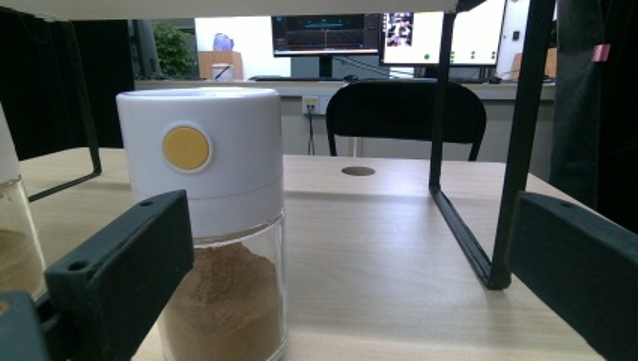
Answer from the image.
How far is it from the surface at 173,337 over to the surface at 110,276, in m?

0.099

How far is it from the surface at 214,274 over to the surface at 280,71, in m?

4.702

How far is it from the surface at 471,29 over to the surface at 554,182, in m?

0.871

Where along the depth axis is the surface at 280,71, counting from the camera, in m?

4.541

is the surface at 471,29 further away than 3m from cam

No.

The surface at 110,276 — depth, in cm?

5.4

